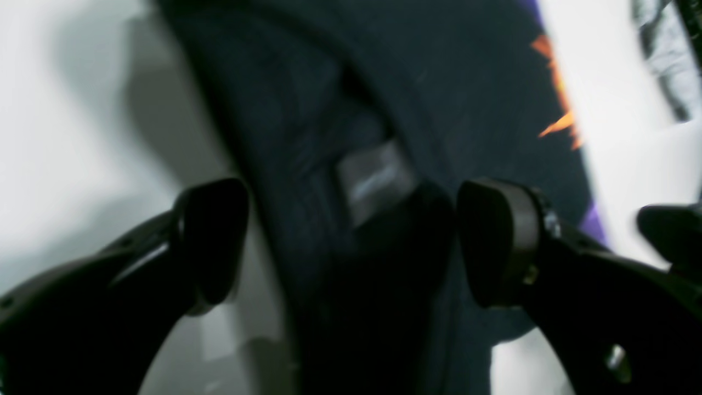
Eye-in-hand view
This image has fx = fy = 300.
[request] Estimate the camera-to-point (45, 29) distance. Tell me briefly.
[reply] Seen from the camera, point (45, 29) lies at a depth of 90 mm.
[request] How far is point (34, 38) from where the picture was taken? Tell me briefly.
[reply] Point (34, 38) sits 90 mm from the camera.
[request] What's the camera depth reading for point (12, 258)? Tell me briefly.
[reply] Point (12, 258) has a depth from the camera of 80 mm.
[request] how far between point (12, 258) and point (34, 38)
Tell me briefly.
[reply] Measured in 3D, the distance from point (12, 258) to point (34, 38) is 67 mm.
